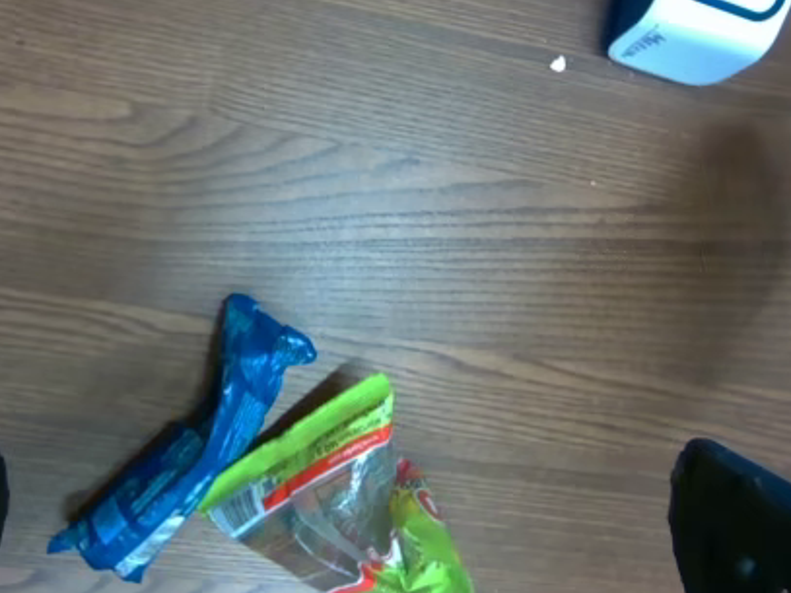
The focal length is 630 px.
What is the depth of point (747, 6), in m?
0.388
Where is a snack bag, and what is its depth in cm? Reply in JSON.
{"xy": [319, 500], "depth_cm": 34.5}
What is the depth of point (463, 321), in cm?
42.0
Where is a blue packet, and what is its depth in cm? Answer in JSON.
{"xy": [135, 518], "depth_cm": 34.1}
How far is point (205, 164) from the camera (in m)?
0.393
